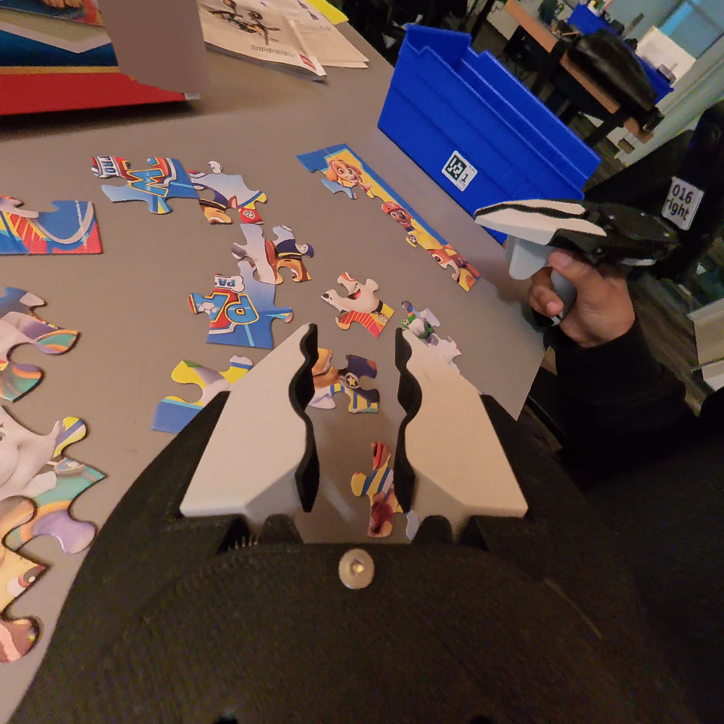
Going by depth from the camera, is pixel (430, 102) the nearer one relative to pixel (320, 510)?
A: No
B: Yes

A

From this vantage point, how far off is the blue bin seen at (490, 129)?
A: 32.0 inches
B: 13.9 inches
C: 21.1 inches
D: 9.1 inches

B

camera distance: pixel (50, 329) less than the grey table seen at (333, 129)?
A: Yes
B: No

A

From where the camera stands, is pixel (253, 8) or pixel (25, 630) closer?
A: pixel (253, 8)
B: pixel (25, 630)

B

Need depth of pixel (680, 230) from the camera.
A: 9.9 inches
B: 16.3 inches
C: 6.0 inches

A

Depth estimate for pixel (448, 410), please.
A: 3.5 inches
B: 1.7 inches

A

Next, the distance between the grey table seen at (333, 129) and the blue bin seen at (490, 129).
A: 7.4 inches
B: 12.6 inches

A

